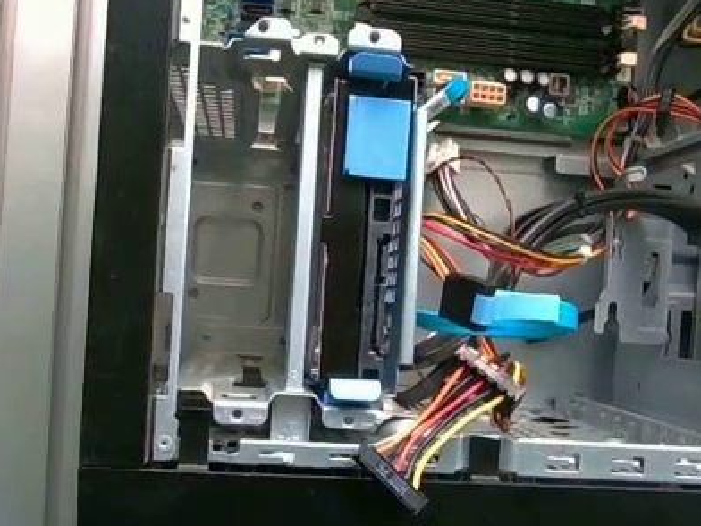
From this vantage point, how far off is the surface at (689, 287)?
about 16.0 inches
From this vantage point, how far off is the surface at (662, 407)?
about 13.8 inches
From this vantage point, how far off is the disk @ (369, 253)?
about 9.3 inches
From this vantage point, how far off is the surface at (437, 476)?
about 8.6 inches
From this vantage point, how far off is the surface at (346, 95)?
about 9.3 inches
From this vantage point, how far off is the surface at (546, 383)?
about 15.7 inches
